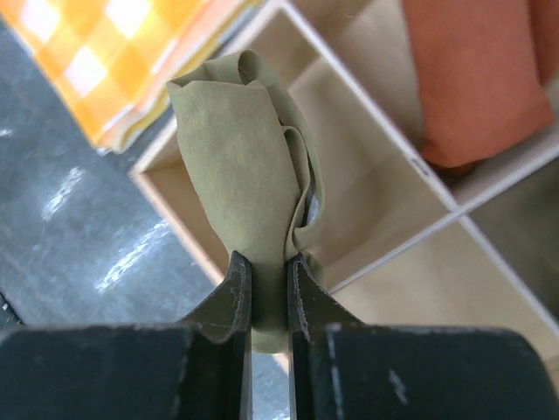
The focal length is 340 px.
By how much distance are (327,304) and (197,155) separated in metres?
0.07

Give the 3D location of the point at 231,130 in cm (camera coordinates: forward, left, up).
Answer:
(11.8, 1.6, 2.8)

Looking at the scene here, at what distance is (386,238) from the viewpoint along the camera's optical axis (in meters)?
0.17

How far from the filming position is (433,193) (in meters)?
0.16

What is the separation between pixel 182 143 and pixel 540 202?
0.16m

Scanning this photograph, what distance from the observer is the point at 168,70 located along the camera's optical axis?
20.7cm

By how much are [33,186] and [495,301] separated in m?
0.34

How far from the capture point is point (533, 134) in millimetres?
125

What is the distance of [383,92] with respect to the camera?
17.1cm

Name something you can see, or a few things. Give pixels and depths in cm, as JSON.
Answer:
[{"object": "wooden divided box", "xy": [384, 209], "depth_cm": 18.5}, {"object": "underwear", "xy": [244, 157], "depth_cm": 12.0}, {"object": "rust-brown garment", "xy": [476, 79], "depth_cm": 12.3}]

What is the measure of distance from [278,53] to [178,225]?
0.10 m

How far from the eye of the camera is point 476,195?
0.13m

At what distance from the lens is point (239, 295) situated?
0.09m

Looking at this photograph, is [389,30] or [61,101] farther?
[61,101]

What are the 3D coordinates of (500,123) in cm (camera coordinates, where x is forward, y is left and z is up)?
(12.4, -8.2, 3.2)

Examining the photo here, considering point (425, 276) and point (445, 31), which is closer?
point (445, 31)

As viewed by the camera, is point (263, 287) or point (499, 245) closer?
point (263, 287)

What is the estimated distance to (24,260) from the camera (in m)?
0.32
